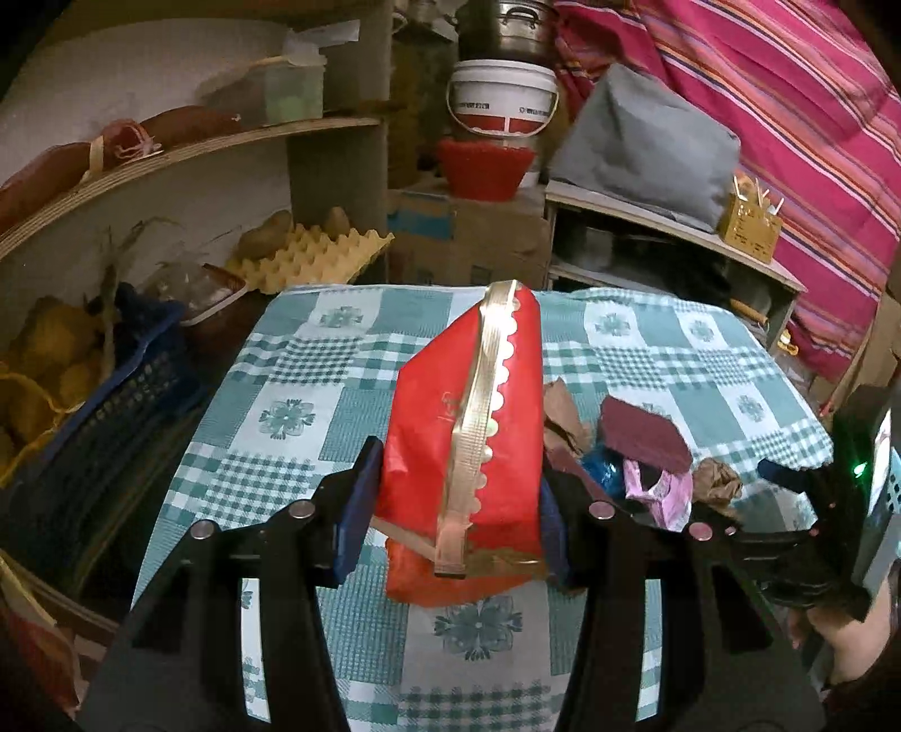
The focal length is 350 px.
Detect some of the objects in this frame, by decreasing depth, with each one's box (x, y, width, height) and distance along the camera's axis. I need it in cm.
- white bucket: [446, 59, 113, 78], 70.9 cm
- red plastic bowl: [437, 138, 98, 64], 66.5 cm
- gray fabric bag: [550, 64, 190, 168], 62.8 cm
- yellow egg carton: [225, 224, 169, 70], 61.2 cm
- crumpled brown paper: [543, 378, 49, 79], 21.2 cm
- blue plastic wrapper: [581, 441, 45, 58], 18.9 cm
- maroon sponge: [599, 396, 93, 78], 18.3 cm
- orange cloth: [386, 539, 146, 68], 15.2 cm

